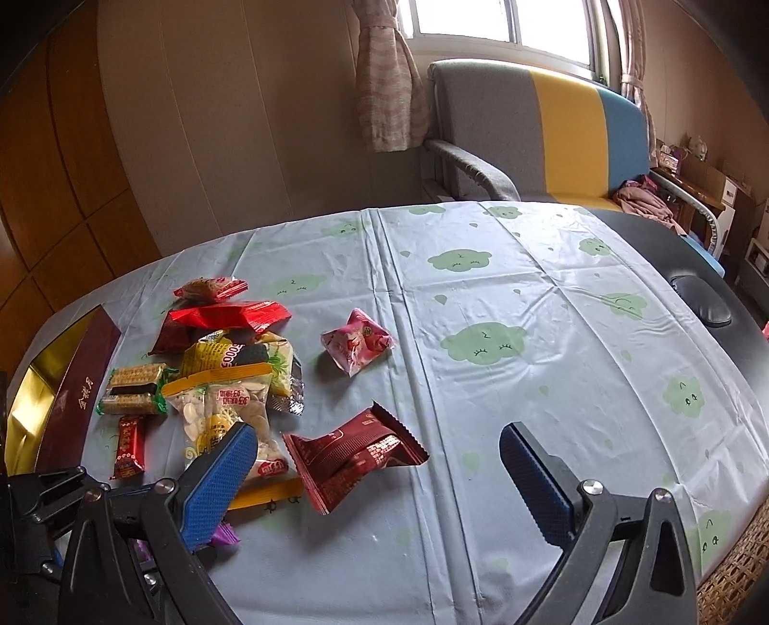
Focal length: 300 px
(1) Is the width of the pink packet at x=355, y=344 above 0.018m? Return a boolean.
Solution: True
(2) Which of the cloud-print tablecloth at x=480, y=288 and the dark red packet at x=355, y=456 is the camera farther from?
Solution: The cloud-print tablecloth
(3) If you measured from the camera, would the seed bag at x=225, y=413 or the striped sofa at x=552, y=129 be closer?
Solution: The seed bag
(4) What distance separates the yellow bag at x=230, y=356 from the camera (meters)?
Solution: 0.193m
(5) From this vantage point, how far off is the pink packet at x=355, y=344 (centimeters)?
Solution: 20.6cm
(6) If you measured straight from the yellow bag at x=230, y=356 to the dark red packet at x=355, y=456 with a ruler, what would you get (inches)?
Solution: 4.7in
